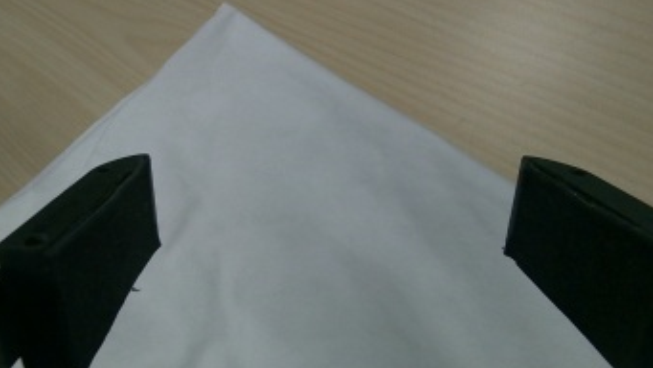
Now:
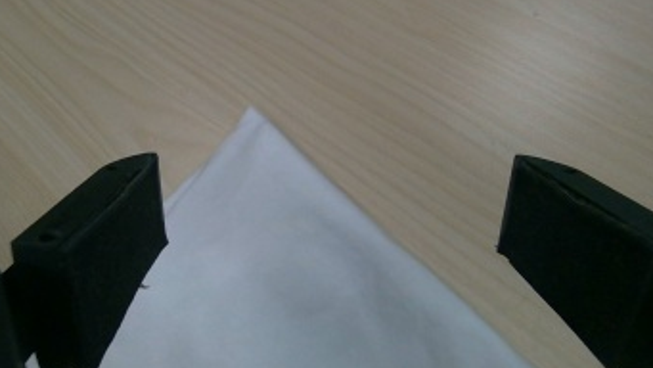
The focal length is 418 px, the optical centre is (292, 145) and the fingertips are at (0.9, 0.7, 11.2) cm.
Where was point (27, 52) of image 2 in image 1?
out of view
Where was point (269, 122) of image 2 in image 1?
[242, 13]
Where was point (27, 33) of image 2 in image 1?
out of view
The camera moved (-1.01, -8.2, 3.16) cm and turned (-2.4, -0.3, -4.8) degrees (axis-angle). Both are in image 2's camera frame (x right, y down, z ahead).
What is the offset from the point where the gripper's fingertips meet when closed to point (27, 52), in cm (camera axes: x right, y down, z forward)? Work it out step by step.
Same point in image 1: out of view, so can't triangulate
Depth by eye ≈ 27.3 cm
Right of the camera ≈ -17.5 cm
Down from the camera ≈ -6.1 cm
From the fingertips = (right, down, depth) − fingertips = (-17.5, -6.1, 27.3) − (0.9, 0.7, 11.2) = (-18.4, -6.8, 16.1) cm
Would the fingertips close on that exact spot? no
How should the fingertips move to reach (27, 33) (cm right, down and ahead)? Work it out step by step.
Same point in image 1: out of view, so can't triangulate
Depth by eye ≈ 28.3 cm
Right of the camera ≈ -18.1 cm
Down from the camera ≈ -7.7 cm
From the fingertips = (right, down, depth) − fingertips = (-18.1, -7.7, 28.3) − (0.9, 0.7, 11.2) = (-19.0, -8.4, 17.1) cm
Would the fingertips close on that exact spot? no
